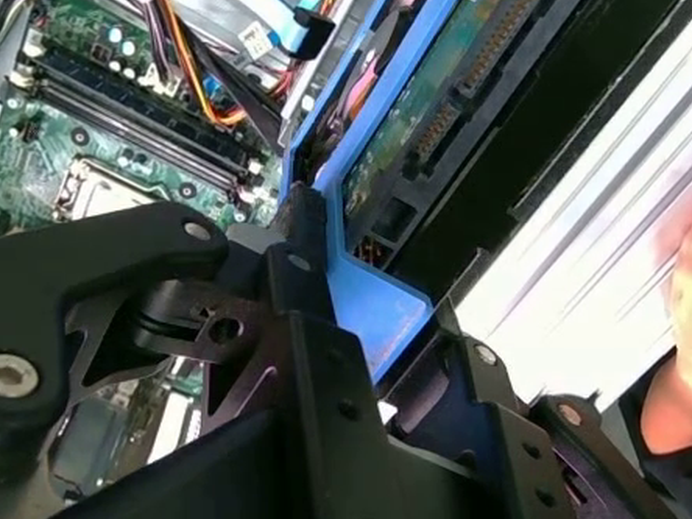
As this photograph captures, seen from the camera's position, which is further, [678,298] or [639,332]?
[639,332]

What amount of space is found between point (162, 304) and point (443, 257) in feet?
0.209

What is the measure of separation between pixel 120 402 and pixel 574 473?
411 mm

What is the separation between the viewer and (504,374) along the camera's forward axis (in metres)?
0.123

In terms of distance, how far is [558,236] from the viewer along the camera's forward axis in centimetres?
45.4

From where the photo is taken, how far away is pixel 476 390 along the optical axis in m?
0.111

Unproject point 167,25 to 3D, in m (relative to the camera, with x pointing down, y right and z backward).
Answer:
(-0.116, -0.089, -0.308)

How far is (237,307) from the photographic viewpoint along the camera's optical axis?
0.109 meters

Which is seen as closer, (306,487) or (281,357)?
(306,487)

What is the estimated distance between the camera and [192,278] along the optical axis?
10.5 centimetres

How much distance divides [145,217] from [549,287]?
0.418 meters

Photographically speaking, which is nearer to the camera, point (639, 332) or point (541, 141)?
point (541, 141)

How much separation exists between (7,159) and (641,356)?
0.498m

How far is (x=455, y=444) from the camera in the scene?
10.6 cm

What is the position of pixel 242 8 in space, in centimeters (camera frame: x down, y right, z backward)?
(-15.0, -6.2, -37.4)

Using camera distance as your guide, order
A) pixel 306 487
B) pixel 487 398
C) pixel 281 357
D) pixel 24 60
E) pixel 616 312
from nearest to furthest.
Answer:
1. pixel 306 487
2. pixel 281 357
3. pixel 487 398
4. pixel 24 60
5. pixel 616 312

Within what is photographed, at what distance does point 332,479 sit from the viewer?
6.7cm

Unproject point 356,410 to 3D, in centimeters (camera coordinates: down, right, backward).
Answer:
(2.0, 0.1, -8.1)

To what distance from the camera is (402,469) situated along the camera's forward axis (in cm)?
8.5

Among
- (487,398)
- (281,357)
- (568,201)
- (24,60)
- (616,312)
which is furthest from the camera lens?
(616,312)

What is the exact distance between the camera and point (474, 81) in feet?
0.414

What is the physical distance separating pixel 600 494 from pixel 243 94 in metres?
0.269

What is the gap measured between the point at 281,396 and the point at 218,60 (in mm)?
276
